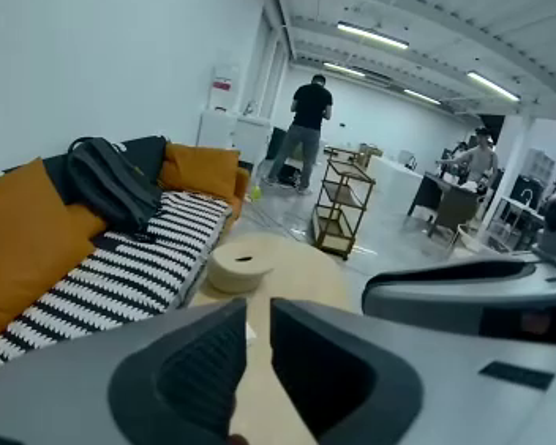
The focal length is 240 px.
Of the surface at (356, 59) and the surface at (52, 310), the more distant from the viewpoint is the surface at (356, 59).
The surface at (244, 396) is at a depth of 46.4 cm.
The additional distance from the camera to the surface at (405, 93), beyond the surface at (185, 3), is 356.6 cm.
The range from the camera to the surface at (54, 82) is 57.8 cm.
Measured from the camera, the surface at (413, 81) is 455.5 cm away.
